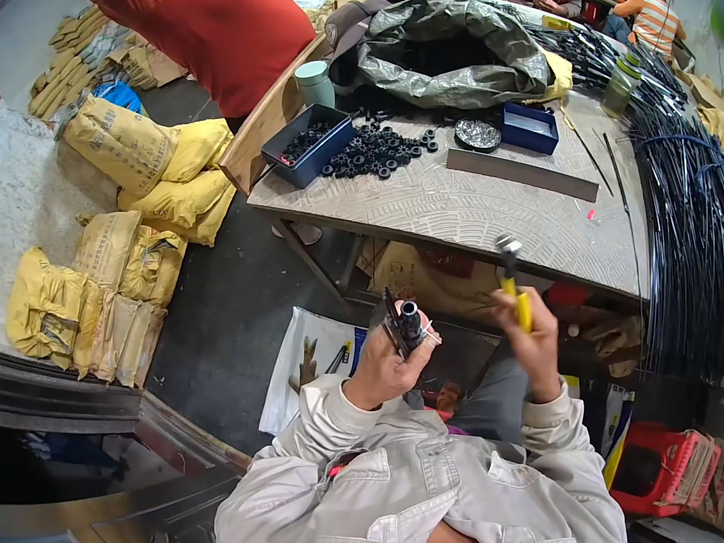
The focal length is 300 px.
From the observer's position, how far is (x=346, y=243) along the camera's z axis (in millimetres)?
1339

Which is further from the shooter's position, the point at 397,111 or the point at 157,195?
the point at 157,195

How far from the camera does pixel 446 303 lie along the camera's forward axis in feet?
3.449

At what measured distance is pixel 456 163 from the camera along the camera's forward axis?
1.530 feet

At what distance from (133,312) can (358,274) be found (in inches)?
41.11

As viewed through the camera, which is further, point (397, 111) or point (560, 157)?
point (397, 111)

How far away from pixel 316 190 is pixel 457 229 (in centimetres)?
23.9

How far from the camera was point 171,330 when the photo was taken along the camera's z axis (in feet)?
4.206

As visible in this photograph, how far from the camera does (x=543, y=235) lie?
16.08 inches

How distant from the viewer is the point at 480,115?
477 millimetres

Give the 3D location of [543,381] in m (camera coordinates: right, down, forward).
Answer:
(0.221, 0.131, 0.302)

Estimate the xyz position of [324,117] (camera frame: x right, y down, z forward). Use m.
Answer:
(-0.068, -0.282, 0.501)

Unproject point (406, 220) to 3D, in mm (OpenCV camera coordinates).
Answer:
(67, -77, 449)

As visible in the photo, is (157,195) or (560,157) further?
(157,195)

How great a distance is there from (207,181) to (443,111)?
1.179 meters

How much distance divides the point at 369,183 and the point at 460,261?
626 mm

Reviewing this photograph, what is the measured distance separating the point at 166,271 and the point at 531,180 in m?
1.502

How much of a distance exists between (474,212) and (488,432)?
40.9 centimetres

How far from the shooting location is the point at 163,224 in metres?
1.328

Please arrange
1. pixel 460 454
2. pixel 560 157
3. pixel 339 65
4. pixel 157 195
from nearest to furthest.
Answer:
pixel 460 454
pixel 560 157
pixel 339 65
pixel 157 195

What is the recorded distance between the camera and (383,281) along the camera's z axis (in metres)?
1.087

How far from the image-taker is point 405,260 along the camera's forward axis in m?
1.071

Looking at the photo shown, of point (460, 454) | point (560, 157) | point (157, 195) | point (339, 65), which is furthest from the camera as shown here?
point (157, 195)
